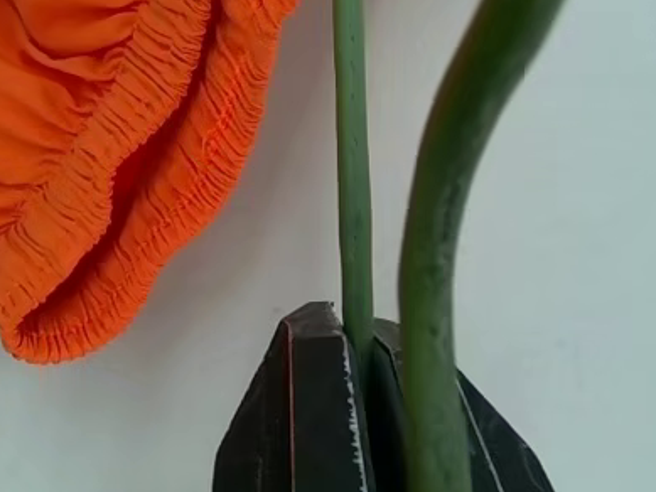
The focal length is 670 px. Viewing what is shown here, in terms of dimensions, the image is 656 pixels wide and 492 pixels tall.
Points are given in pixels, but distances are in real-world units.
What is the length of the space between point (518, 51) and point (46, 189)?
10.8 cm

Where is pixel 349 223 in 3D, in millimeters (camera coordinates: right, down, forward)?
(3, -3, 90)

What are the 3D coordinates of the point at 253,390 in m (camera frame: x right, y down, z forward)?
(-0.008, 0.016, 0.071)

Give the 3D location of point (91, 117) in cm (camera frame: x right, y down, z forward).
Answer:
(-4.9, -2.7, 13.9)

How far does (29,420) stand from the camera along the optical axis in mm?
198

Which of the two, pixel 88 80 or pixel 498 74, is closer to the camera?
pixel 498 74

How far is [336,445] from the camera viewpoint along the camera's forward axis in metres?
0.062

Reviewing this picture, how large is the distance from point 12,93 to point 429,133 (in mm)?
111

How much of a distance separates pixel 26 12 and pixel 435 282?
11.9cm

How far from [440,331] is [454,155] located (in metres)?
0.017

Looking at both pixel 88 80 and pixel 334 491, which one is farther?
pixel 88 80

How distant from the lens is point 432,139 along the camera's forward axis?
0.210 ft

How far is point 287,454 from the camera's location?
0.062 m

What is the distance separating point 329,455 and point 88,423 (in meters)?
0.163

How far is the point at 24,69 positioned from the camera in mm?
143

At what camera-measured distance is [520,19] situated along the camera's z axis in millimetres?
66

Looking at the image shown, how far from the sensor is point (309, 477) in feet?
0.195

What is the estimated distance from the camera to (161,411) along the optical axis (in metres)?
0.206

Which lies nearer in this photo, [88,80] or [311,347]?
[311,347]

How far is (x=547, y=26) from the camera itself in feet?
0.221
